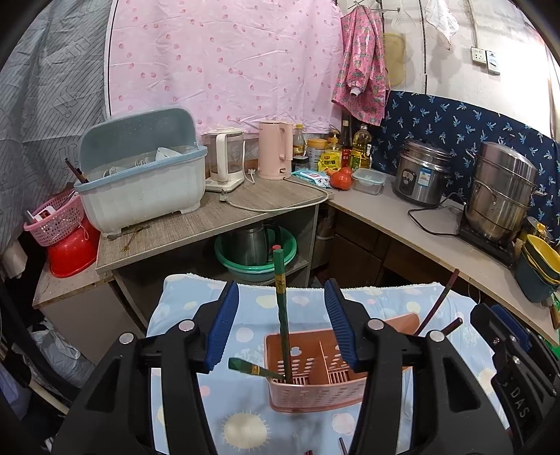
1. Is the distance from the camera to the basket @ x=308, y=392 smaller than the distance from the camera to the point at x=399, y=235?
Yep
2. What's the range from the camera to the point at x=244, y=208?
644 millimeters
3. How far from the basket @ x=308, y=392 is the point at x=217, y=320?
161 millimeters
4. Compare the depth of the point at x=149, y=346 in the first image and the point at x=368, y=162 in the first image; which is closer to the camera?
The point at x=149, y=346 in the first image
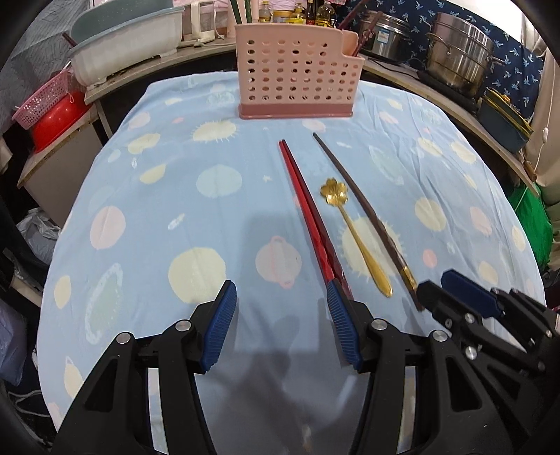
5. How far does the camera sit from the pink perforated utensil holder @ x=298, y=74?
237 millimeters
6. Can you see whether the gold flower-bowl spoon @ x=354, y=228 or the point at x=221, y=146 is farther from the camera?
The point at x=221, y=146
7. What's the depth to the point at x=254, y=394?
103 millimeters
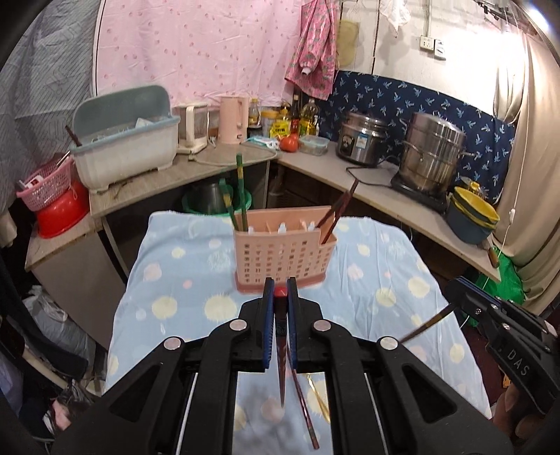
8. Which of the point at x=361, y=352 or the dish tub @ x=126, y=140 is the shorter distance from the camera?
The point at x=361, y=352
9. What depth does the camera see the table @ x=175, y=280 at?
392 millimeters
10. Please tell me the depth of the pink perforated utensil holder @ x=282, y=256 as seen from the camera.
357 millimeters
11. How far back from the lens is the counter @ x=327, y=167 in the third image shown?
930 millimeters
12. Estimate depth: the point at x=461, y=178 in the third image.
730 millimeters
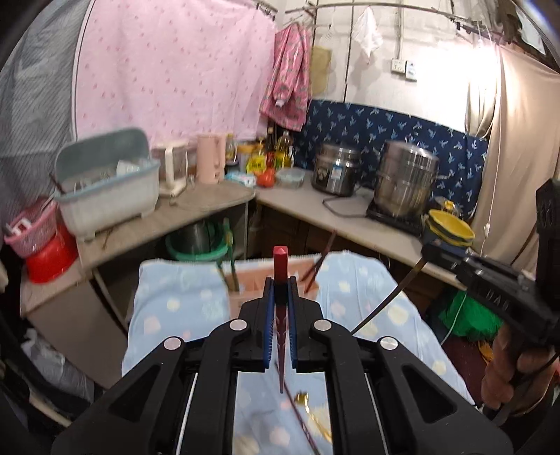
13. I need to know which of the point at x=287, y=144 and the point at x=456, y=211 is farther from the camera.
The point at x=287, y=144
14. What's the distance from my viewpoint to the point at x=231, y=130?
1192 millimeters
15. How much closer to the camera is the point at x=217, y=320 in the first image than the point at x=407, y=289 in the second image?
65 millimeters
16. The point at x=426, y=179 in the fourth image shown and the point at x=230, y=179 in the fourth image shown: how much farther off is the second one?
361 millimeters
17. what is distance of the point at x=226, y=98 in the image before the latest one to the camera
855 millimeters
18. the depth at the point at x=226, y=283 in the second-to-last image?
407 millimeters
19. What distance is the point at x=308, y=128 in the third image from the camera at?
1163 millimeters
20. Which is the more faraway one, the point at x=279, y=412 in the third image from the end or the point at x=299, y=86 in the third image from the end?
The point at x=299, y=86 in the third image from the end
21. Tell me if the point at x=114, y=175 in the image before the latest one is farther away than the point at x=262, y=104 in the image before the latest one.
Nope
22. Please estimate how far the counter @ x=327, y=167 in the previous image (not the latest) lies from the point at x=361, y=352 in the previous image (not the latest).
936 millimeters
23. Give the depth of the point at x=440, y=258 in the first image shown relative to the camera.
491 millimeters
